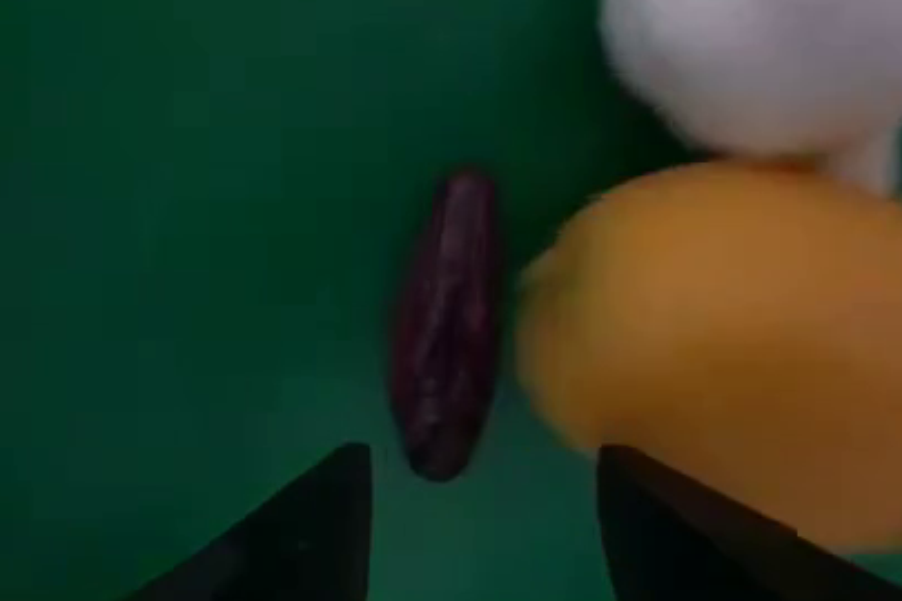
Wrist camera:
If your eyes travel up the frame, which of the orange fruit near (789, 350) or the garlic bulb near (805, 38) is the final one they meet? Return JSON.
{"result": "the garlic bulb"}
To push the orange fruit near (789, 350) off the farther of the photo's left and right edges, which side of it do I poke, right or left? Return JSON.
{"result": "right"}
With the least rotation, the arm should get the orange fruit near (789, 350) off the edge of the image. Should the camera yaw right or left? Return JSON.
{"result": "left"}
